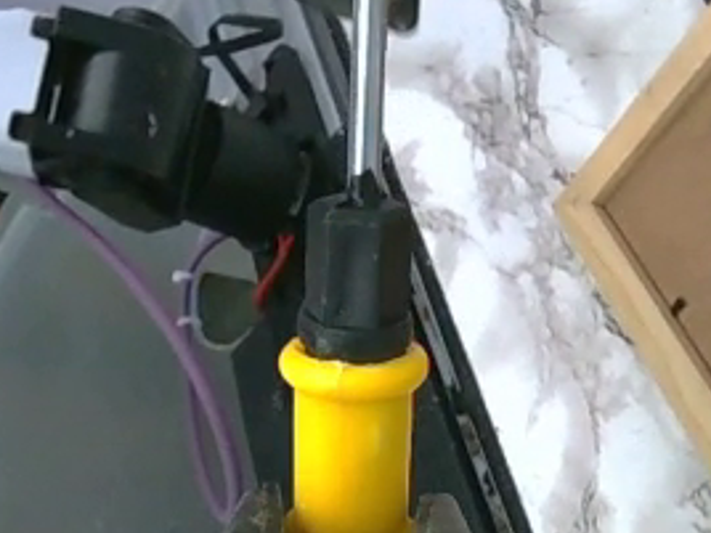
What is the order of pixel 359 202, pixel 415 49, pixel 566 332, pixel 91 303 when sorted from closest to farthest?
pixel 359 202 → pixel 566 332 → pixel 415 49 → pixel 91 303

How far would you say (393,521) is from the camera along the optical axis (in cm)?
13.2

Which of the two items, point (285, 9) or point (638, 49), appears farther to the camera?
point (285, 9)

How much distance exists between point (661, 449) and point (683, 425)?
2.4cm

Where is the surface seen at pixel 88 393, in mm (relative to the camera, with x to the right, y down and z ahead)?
(-182, 88, 718)

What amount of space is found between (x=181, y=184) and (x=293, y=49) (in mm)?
144

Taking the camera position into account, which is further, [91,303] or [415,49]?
[91,303]

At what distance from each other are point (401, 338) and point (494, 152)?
0.34m

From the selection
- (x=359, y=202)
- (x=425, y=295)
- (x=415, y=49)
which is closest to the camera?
(x=359, y=202)

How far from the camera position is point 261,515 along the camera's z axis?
13.0cm

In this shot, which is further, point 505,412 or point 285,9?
point 285,9

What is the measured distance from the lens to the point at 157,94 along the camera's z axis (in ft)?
1.58

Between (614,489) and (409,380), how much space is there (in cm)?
25.3

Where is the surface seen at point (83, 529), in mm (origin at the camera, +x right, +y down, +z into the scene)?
(-177, 171, 672)

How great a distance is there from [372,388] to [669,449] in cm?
24.7

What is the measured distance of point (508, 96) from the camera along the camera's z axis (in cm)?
46.3

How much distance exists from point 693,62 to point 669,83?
1.1cm

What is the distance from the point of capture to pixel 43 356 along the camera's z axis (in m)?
0.80

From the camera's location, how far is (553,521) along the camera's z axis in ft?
1.23

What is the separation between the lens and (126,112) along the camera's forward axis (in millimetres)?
475

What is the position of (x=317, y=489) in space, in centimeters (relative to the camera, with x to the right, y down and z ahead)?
(-0.5, 2.8, 13.0)

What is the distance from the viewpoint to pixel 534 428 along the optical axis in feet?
1.30

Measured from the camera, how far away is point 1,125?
0.47 metres
